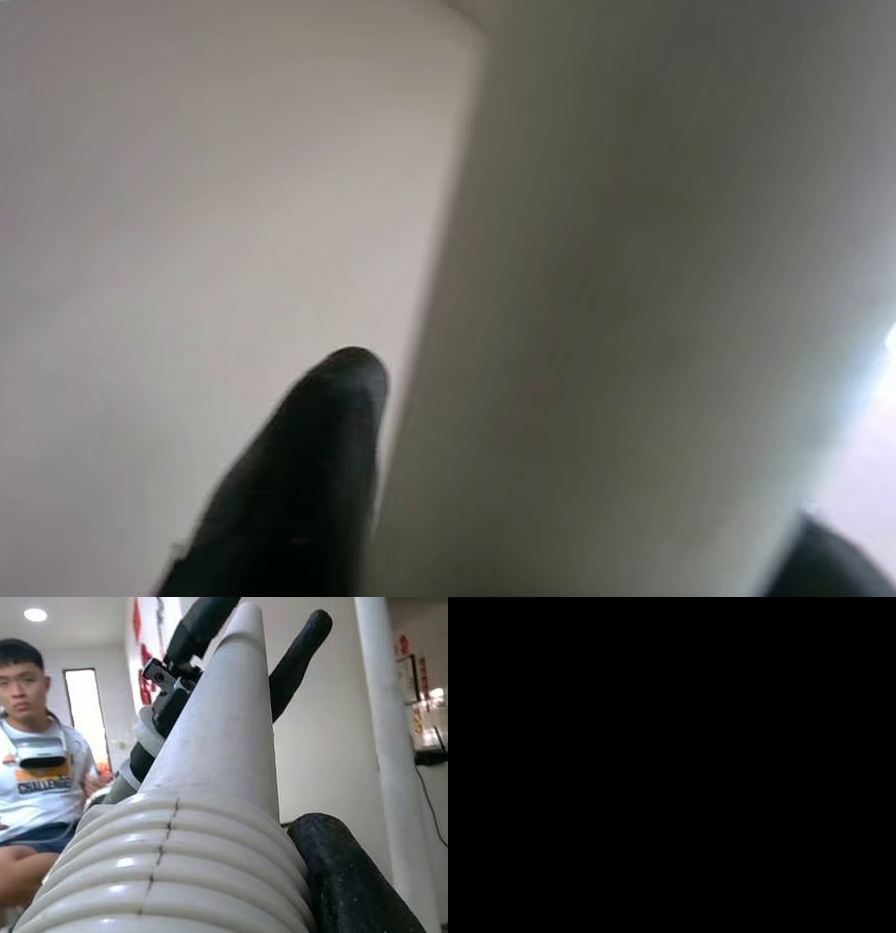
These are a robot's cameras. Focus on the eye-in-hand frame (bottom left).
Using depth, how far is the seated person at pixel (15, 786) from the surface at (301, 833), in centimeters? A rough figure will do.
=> 144cm.
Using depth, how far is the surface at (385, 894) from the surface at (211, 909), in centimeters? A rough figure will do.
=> 3cm.
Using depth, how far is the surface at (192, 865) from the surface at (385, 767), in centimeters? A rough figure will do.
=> 35cm.
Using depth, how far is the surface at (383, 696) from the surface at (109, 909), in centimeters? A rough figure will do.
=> 38cm.
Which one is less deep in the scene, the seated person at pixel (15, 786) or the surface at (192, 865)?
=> The surface at (192, 865).
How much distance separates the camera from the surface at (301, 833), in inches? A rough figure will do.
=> 3in.
